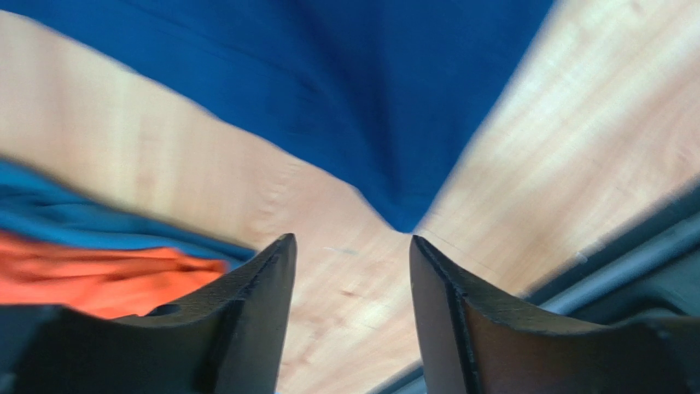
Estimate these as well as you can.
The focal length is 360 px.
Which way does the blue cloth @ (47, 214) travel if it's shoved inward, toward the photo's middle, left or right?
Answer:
right
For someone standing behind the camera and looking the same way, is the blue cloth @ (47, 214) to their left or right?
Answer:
left
